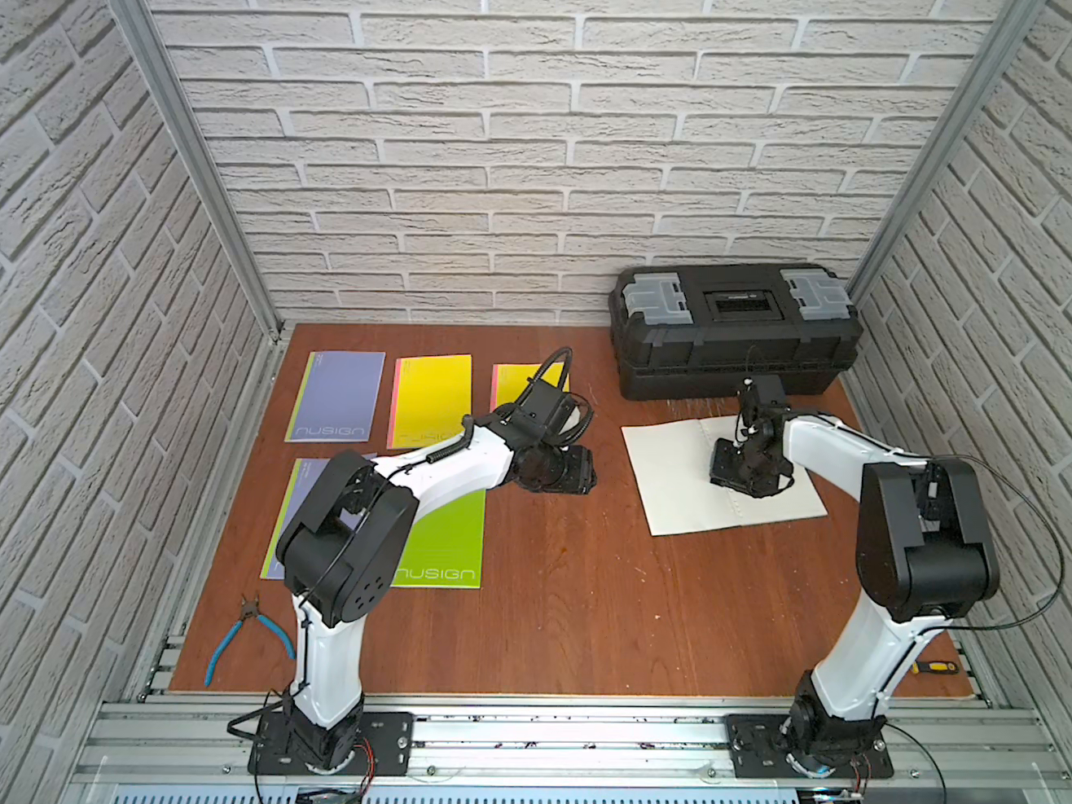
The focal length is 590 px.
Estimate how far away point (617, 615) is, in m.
0.868
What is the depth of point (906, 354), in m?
1.051
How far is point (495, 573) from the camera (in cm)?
90.3
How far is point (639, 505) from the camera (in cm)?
97.6
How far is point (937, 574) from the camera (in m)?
0.501
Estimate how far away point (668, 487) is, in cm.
98.7
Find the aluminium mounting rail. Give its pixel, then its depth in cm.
(938, 744), 77.2 cm
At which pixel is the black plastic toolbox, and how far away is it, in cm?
(695, 330), 99.0 cm
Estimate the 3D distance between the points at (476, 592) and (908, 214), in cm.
96.4
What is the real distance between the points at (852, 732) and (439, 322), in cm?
96.0
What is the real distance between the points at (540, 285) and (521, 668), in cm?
70.7
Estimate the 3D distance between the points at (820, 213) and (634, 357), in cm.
44.0
